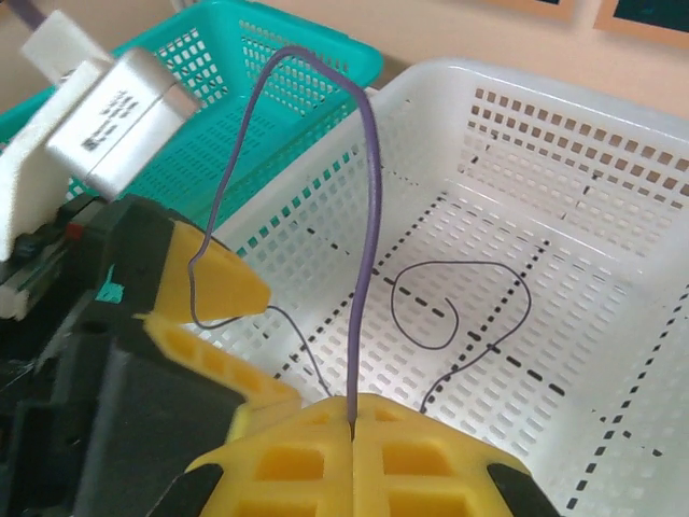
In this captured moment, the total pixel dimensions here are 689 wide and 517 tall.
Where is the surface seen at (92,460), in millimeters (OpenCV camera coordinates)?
(-64, 50, 107)

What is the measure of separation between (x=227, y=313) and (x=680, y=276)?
303 mm

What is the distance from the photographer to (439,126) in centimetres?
36.0

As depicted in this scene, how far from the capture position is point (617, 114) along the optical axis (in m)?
0.278

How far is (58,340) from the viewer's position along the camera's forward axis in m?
0.126

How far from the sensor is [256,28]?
0.443 m

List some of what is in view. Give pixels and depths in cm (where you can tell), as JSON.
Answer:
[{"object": "loose coil", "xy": [463, 301], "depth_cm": 33.0}, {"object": "white basket", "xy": [602, 129], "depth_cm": 28.9}, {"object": "greyish-purple cable", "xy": [373, 162]}]

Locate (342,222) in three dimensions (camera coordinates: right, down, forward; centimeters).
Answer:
(-0.1, -3.2, 33.8)

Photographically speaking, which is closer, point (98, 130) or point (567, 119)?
point (98, 130)

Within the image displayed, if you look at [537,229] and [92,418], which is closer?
[92,418]

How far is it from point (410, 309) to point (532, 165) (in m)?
0.151

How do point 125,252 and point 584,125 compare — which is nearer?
point 125,252

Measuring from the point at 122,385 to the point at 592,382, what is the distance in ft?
0.949

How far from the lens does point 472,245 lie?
0.358 metres

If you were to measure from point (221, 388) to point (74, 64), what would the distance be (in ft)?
0.362

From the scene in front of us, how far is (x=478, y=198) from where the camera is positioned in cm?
38.0

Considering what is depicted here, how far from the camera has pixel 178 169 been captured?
1.523 feet

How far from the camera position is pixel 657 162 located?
278mm
